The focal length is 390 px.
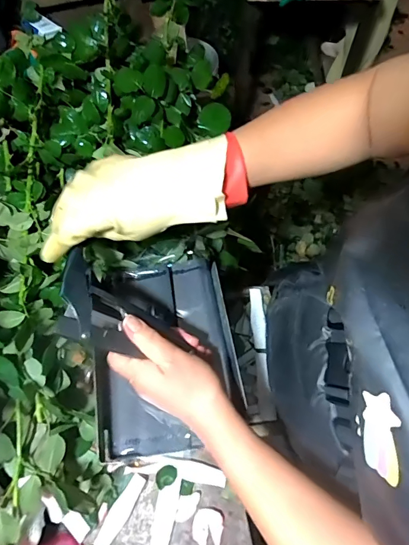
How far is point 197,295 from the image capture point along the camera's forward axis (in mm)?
493

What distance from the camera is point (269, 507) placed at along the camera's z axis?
343 mm

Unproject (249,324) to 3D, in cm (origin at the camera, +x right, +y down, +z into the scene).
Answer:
(6.8, 7.9, 62.2)

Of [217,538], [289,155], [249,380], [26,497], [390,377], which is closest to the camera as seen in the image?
[390,377]

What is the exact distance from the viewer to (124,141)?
0.615 metres

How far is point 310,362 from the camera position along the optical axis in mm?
418

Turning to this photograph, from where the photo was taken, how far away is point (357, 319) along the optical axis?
0.260m

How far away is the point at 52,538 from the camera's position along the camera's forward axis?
49.2 cm

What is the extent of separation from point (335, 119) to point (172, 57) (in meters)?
0.453

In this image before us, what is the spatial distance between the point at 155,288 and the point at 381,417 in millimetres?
303

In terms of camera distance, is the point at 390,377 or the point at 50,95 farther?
the point at 50,95

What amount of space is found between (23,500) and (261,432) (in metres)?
0.299

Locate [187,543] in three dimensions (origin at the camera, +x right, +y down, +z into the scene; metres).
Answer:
(-0.024, 0.338, 0.521)

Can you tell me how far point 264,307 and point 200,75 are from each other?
0.405 m

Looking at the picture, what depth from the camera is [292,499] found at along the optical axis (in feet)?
1.122

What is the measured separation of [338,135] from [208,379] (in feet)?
0.848

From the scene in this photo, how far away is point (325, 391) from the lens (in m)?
0.385

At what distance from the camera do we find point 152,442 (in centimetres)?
42.6

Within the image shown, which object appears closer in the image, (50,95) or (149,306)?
(149,306)

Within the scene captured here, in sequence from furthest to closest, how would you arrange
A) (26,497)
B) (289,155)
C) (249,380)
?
(249,380), (26,497), (289,155)

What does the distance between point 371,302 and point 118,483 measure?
1.477ft

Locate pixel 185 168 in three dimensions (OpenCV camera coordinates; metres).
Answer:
(-0.018, -0.097, 0.352)
